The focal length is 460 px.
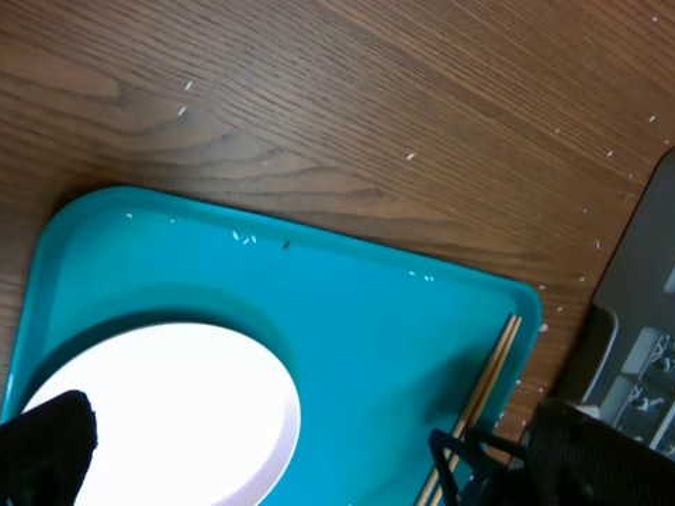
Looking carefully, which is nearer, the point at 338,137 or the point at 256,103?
the point at 256,103

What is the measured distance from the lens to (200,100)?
0.856ft

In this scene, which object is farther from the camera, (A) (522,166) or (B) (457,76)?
(A) (522,166)

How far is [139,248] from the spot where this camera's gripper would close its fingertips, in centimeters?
21.0

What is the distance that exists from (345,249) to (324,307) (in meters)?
0.05

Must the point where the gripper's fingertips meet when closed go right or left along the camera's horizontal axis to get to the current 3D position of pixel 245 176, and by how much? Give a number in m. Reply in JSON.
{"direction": "left", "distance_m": 0.052}

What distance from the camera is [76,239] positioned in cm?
25.1

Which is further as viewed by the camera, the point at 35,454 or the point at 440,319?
the point at 440,319

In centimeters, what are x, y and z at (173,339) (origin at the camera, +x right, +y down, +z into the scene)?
(-10.5, 5.5, 28.6)

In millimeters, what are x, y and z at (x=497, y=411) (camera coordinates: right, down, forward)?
(154, 153, 447)

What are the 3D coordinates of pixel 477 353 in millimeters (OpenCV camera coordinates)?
(128, 93, 427)

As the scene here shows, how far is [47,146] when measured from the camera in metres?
0.23

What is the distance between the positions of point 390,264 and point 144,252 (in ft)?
0.58

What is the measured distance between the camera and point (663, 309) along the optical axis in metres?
0.42

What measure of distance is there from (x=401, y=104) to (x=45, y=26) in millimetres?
214

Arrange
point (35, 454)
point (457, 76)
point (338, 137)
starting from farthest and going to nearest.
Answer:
point (457, 76) → point (338, 137) → point (35, 454)

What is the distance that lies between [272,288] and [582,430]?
25.2 centimetres

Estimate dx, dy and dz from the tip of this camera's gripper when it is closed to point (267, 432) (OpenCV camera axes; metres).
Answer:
(-0.046, 0.100, 0.243)

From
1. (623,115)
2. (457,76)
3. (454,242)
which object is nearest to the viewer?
(457,76)

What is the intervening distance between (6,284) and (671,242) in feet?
1.71

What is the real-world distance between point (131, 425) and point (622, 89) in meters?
0.47

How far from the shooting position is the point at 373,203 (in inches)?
13.07

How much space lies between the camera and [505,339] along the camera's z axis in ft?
1.42

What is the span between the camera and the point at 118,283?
0.882ft

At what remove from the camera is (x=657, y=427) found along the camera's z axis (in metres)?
0.41

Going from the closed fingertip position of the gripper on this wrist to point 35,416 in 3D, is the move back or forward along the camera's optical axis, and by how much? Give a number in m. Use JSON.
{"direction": "back", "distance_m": 0.020}

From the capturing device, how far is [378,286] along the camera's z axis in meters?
0.35
